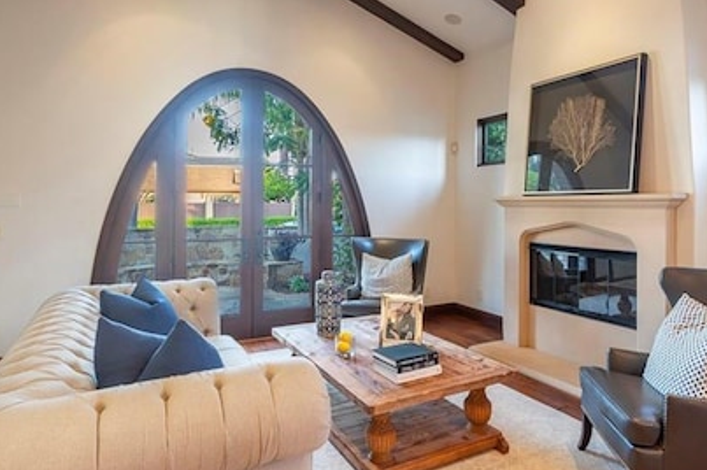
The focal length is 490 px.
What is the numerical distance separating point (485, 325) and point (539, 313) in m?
0.99

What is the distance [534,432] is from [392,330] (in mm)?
1033

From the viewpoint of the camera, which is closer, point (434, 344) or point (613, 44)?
point (434, 344)

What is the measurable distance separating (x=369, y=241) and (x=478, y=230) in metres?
1.39

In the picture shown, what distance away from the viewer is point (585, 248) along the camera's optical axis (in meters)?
3.95

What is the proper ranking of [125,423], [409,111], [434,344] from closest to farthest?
[125,423]
[434,344]
[409,111]

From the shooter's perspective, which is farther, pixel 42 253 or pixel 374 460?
pixel 42 253

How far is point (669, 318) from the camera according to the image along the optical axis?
7.75 ft

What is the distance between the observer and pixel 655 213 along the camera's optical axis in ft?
10.8

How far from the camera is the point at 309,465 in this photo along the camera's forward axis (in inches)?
68.3

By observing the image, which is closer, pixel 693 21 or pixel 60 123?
pixel 693 21

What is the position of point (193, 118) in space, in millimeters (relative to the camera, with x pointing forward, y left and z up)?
(4613, 1458, 1087)

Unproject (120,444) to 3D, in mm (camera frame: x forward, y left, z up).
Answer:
(1373, 613, -553)

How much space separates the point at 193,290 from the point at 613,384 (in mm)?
2547

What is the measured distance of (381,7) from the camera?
518 centimetres

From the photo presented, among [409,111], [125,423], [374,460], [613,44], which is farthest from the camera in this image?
[409,111]

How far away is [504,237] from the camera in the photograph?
15.1 feet

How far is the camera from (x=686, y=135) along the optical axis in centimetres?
314

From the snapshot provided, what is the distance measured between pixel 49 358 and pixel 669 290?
2.90m

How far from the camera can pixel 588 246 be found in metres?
3.93

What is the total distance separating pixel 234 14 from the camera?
4678mm

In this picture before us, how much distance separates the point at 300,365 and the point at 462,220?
4.37m

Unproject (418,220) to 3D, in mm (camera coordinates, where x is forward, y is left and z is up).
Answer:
(5646, -769, 180)
